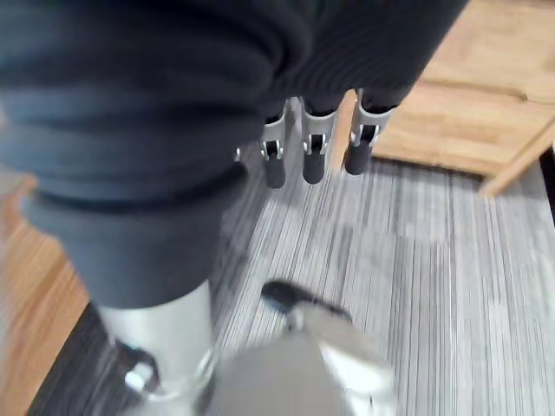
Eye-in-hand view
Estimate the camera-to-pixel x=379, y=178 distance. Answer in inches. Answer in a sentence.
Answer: It's roughly 30.5 in from the lens.
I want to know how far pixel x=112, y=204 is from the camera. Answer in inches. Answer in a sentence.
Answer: I'd estimate 2.6 in.
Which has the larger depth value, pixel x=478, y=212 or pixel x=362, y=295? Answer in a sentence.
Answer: Pixel x=478, y=212 is the farther one.
